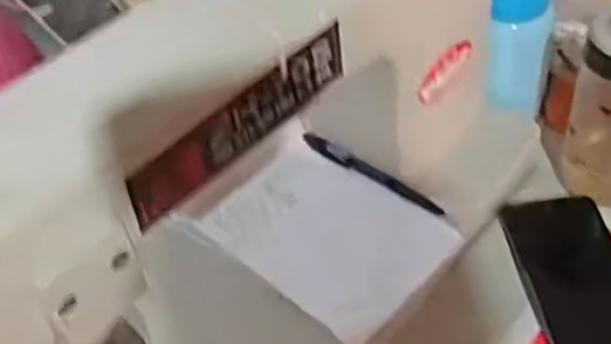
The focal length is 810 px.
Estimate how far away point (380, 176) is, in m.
0.659
